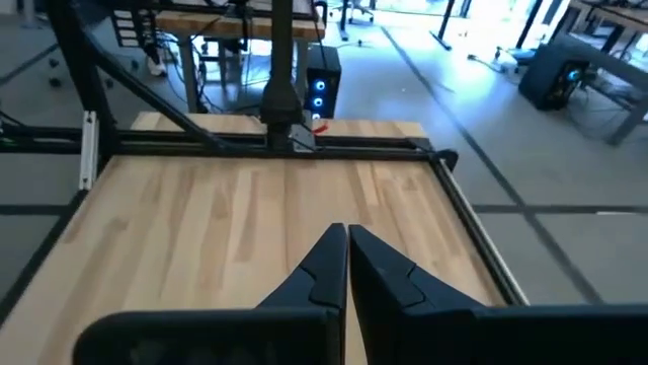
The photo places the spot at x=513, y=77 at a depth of 12.8 feet.
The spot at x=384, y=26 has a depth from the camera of 15.9 feet.
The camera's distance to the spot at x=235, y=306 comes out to 1.6 feet.
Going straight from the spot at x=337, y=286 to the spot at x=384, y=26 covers 17.7 feet.
